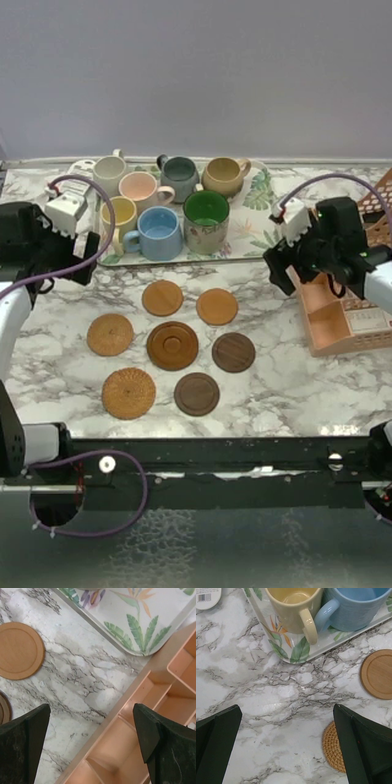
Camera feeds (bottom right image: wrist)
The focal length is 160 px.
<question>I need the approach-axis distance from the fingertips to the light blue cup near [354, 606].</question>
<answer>14.3 cm</answer>
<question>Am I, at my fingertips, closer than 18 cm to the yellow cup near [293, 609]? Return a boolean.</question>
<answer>true</answer>
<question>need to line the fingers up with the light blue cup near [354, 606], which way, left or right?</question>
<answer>right</answer>
